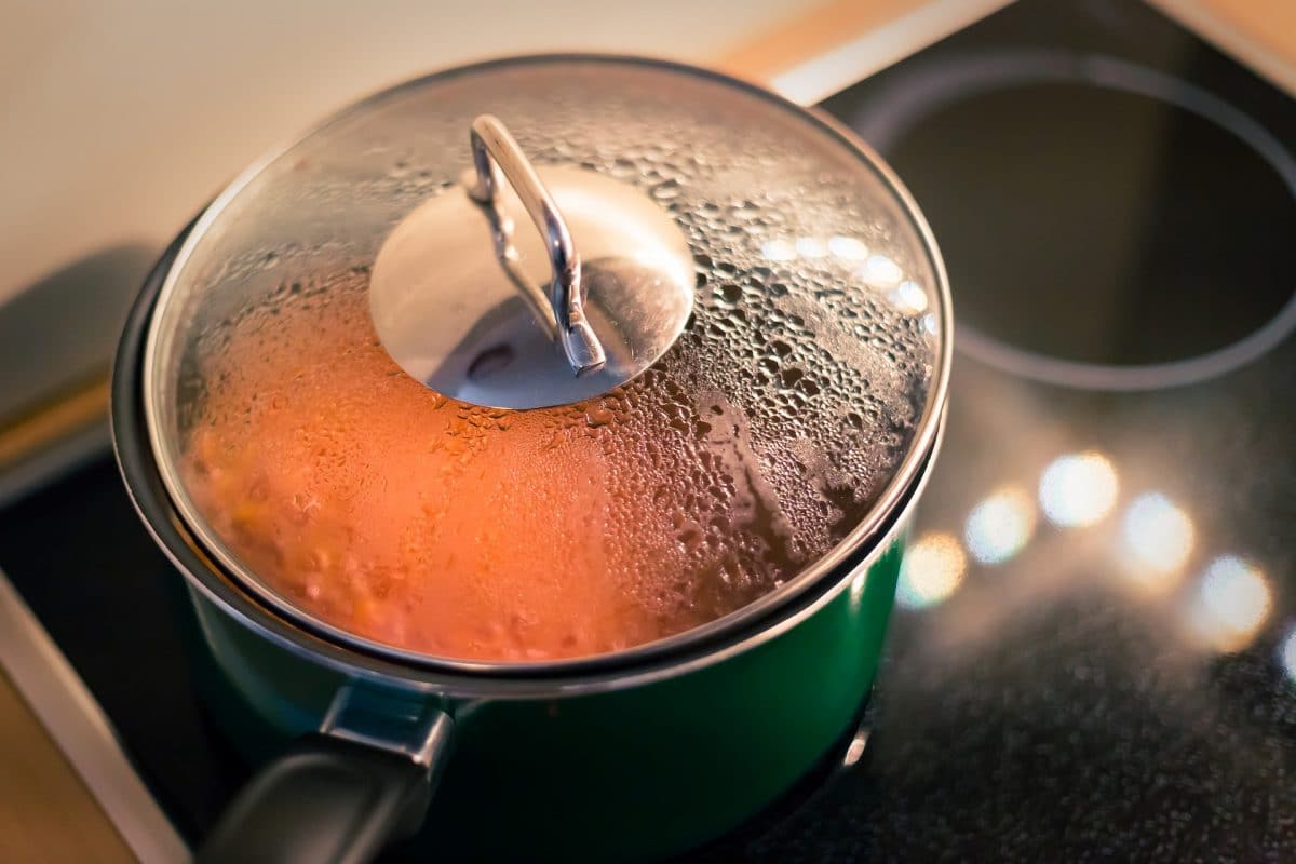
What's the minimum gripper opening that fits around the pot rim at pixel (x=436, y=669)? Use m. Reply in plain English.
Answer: 0.17 m or so.
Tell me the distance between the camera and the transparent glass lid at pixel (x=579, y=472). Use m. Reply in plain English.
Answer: Its depth is about 0.40 m.
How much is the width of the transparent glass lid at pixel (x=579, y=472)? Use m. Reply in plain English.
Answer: Close to 0.18 m.
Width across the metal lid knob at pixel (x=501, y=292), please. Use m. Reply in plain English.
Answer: Close to 0.07 m.
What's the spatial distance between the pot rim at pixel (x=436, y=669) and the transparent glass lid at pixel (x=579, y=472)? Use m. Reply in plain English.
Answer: approx 0.05 m
